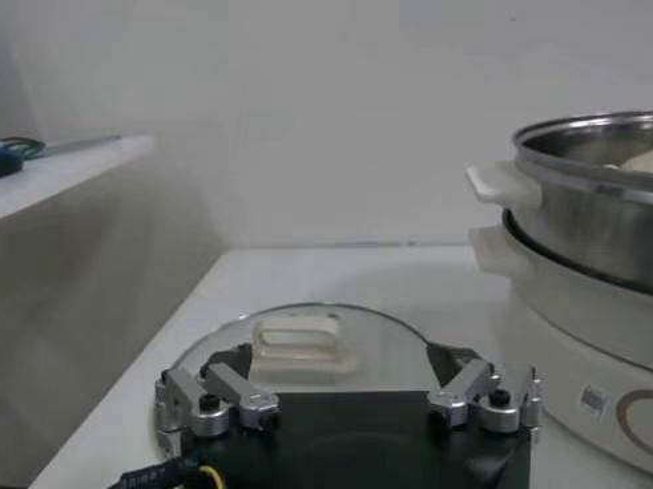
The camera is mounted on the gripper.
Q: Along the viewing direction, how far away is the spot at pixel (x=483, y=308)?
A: around 529 millimeters
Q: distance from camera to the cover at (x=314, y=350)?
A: around 415 millimeters
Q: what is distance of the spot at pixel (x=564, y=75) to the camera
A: around 603 millimeters
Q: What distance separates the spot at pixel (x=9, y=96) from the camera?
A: around 713 millimeters
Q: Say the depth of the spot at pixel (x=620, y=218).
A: around 265 millimeters
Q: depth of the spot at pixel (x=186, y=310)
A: around 580 millimeters
